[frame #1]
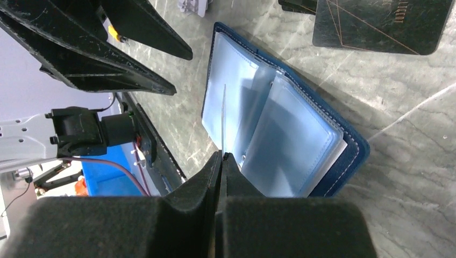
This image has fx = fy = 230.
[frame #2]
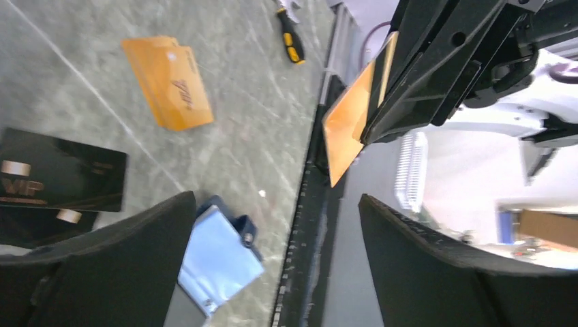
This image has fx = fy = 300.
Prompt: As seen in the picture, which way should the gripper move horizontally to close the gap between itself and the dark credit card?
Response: left

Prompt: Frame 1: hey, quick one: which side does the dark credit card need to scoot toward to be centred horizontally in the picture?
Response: left

